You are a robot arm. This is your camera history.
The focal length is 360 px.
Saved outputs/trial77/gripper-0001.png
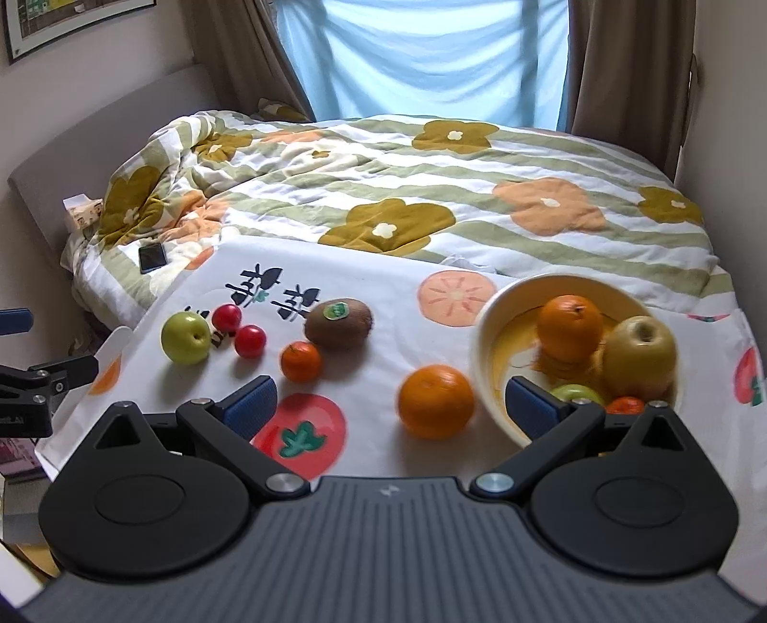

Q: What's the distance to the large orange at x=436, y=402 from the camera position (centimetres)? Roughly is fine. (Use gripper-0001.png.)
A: Maybe 24cm.
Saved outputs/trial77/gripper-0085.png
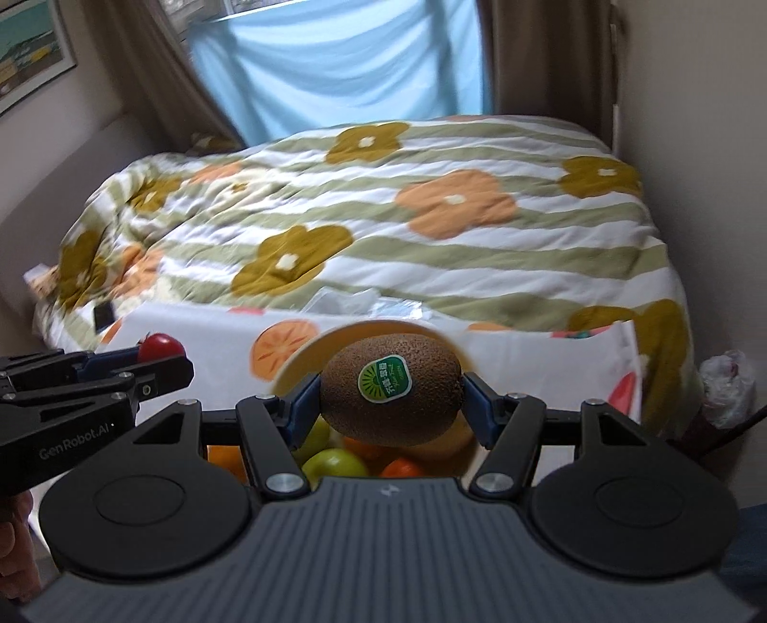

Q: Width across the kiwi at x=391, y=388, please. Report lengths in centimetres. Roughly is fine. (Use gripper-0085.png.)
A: Around 5cm across.
